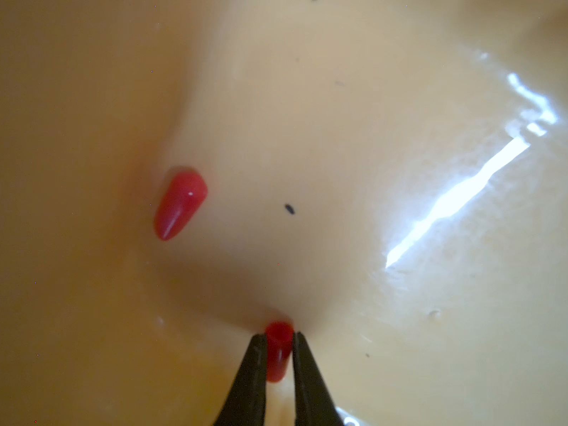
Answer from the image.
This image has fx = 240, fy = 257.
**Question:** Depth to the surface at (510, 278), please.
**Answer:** Its depth is about 78mm.

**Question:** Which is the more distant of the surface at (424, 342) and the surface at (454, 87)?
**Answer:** It's the surface at (424, 342).

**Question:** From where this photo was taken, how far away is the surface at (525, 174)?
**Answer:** About 68mm from the camera.

